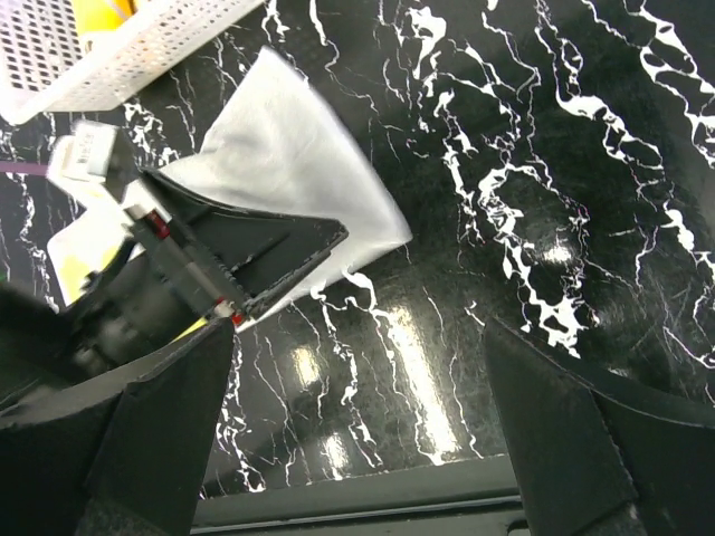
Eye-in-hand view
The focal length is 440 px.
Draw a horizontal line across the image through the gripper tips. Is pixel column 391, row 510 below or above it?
below
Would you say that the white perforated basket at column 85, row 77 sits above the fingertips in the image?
yes
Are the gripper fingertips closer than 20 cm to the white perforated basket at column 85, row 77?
no
